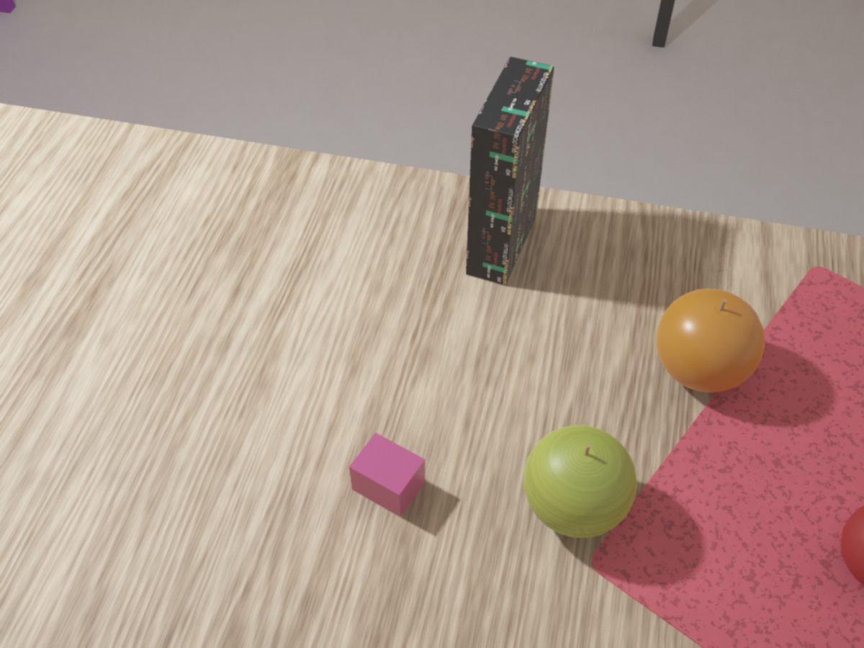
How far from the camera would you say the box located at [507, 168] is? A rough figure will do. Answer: Depth: 0.70 meters.
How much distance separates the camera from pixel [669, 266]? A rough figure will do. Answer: Somewhere near 0.81 meters.
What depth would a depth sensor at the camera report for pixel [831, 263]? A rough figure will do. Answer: Estimated at 0.82 meters.
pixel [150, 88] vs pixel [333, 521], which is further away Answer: Pixel [150, 88] is the more distant one.
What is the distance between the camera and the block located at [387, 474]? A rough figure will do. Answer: Around 0.65 meters.
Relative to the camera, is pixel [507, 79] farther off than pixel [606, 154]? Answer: no
